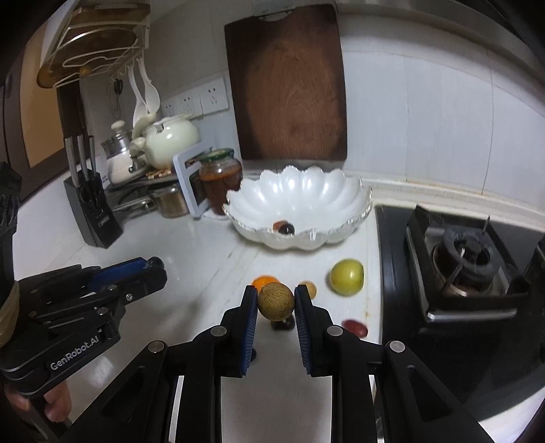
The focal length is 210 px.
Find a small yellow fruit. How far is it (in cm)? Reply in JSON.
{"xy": [275, 299], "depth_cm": 11.1}
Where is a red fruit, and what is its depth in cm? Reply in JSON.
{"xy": [362, 328], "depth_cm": 20.9}
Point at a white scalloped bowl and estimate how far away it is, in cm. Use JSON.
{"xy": [324, 207], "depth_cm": 45.6}
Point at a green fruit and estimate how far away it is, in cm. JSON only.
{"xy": [347, 274], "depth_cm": 24.7}
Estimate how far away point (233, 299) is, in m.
0.29
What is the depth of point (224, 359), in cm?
6.8
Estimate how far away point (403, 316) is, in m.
0.22
